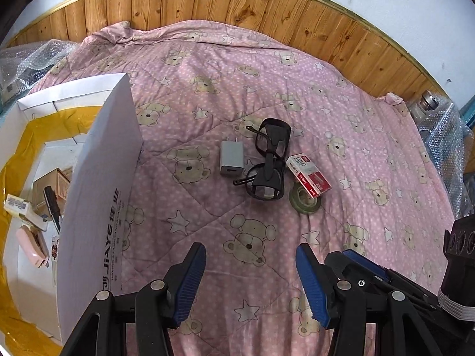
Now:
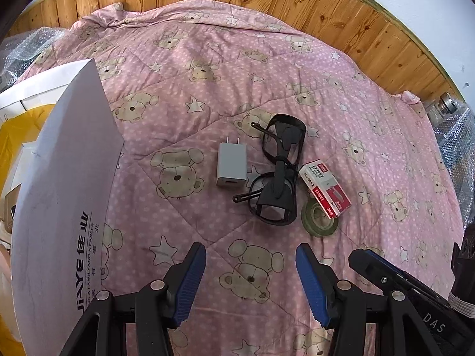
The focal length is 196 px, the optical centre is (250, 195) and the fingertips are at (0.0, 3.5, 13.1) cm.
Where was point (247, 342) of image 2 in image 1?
[247, 303]
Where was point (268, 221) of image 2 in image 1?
[261, 199]
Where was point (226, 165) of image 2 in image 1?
[227, 158]
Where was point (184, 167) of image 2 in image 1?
[194, 160]
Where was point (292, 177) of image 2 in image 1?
[281, 167]
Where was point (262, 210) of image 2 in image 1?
[256, 191]
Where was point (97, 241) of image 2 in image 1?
[122, 217]
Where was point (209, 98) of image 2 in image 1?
[211, 107]
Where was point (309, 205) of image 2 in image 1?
[295, 188]
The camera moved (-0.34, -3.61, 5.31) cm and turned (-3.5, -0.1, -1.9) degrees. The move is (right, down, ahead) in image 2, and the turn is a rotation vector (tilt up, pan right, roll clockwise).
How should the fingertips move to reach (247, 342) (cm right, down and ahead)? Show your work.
Same point in image 1: (247, 303)
Lens distortion: too large to triangulate
Estimated depth ≈ 15.5 cm
Right of the camera ≈ -0.3 cm
Down from the camera ≈ 14.6 cm
Offset = (right, down, depth) - fingertips = (-0.3, 14.6, 15.5) - (0.0, 3.5, 13.1) = (-0.3, 11.1, 2.4) cm
If I closed now, would that point be between the fingertips? no
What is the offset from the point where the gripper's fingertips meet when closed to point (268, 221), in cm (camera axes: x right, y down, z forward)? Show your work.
Same point in image 1: (261, 199)
Lens distortion: small
Without the rotation = (261, 199) rotated by (3.5, 0.1, 1.9) degrees = (261, 187)
Shift in y = 187 - 221 = -34 px
Pixels from centre = 187 - 195 = -8 px
Depth = (focal length · move down - pixels from centre · move ahead) / shift = (196 · (-3.61) - (-8) · 5.31) / (-34) = (-707.56 - (-42.48)) / (-34) = -665.08 / (-34) = 19.6 cm
Right of the camera = (x - centre x) · depth / focal length = (268 - 250) · 19.6 / 196 = 1.8 cm
Down from the camera = (y - centre y) · depth / focal length = (221 - 195) · 19.6 / 196 = 2.6 cm
Offset = (right, down, depth) - fingertips = (1.8, 2.6, 19.6) - (0.0, 3.5, 13.1) = (1.8, -0.9, 6.5) cm
If I closed now, would that point be between the fingertips? no
